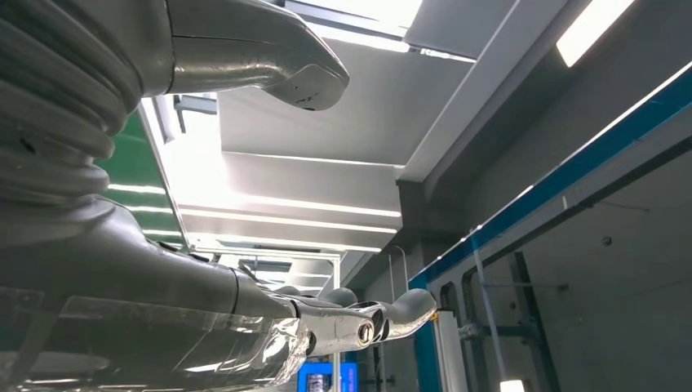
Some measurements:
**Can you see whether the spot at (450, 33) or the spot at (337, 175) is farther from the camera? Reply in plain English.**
The spot at (337, 175), it's more distant.

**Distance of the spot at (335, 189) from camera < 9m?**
yes

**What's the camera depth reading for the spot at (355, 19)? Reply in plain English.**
I'd estimate 3.28m.

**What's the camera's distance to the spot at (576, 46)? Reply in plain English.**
Depth: 1.78m.

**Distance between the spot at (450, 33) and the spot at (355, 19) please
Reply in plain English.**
It comes to 0.86m.

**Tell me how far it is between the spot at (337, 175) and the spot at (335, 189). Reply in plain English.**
Best guess: 0.21m.

